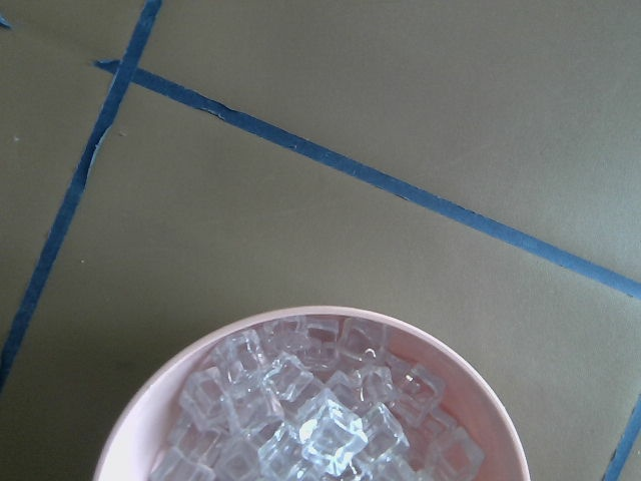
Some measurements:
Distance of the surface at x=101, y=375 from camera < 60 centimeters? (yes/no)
yes
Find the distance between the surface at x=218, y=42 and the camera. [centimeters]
29.1
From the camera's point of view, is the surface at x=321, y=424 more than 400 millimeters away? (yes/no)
no
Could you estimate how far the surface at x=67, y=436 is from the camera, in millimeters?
300
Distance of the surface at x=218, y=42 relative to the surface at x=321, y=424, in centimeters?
23.6
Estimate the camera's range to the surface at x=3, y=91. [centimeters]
28.6
